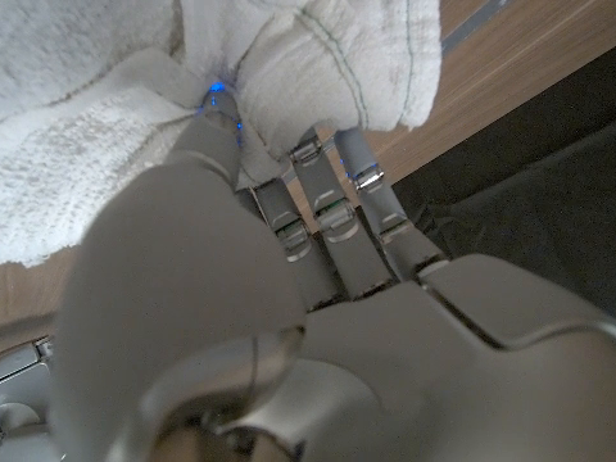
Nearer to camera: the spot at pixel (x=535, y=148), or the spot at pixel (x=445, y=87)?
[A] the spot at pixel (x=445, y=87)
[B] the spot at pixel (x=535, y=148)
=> [A]
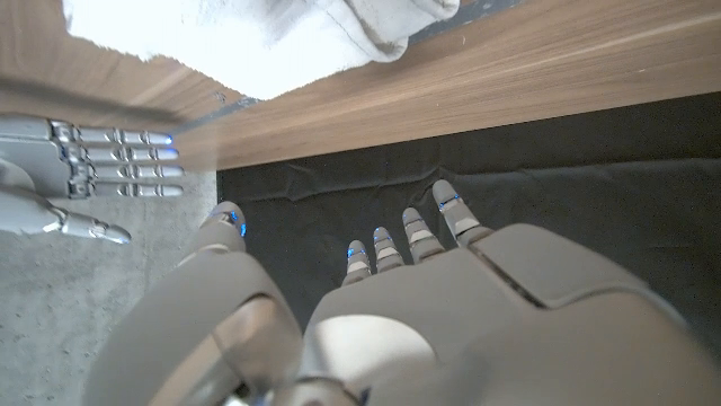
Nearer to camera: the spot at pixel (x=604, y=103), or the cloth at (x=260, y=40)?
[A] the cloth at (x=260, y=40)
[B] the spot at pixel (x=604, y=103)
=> [A]
